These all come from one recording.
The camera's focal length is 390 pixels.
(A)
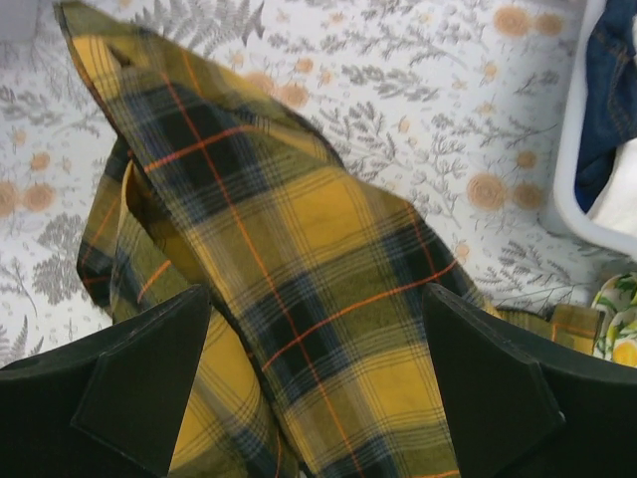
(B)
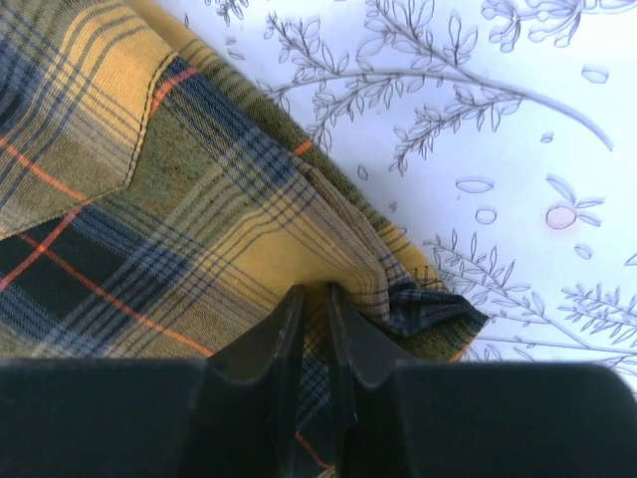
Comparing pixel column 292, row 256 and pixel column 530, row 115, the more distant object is pixel column 292, row 256.
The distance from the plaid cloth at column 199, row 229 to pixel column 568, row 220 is 12.4 centimetres.
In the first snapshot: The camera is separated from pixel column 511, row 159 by 39.6 centimetres.
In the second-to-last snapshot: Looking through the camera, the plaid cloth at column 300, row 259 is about 24.5 centimetres away.
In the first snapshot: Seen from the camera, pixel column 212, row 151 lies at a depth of 21.3 centimetres.
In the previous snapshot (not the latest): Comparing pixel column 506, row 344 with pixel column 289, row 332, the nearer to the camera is pixel column 506, row 344.
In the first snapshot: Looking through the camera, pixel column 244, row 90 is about 25.6 centimetres away.
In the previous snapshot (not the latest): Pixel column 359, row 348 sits 26.6 centimetres from the camera.
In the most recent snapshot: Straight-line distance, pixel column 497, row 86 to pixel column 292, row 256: 8.3 centimetres.
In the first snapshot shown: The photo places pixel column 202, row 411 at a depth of 24.9 centimetres.
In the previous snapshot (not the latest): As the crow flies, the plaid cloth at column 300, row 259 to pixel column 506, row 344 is 16.7 centimetres.
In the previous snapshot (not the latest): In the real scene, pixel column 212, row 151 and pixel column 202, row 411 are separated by 16.3 centimetres, point to point.
